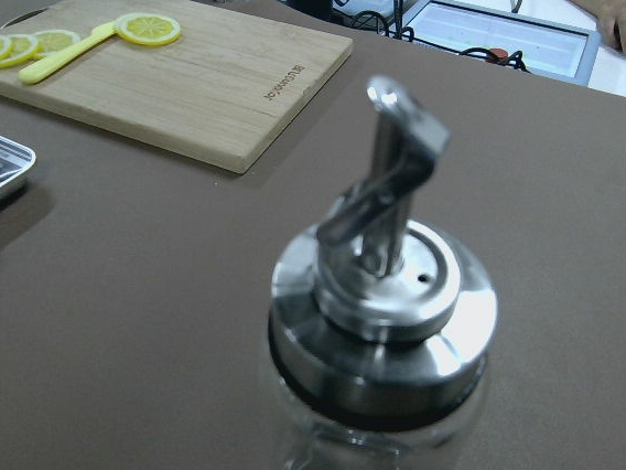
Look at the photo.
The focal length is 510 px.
Q1. Say whether the spot at x=337, y=338 is located less than 43 millimetres from the camera that shot this.
A1. no

Q2. Please compute the straight-line distance between the bottle cap located at x=380, y=306 and the spot at x=34, y=214. Answer in millimetres.
A2. ~333 millimetres

Q3. Estimate depth: the spot at x=105, y=41. Answer in millimetres.
A3. ~513 millimetres

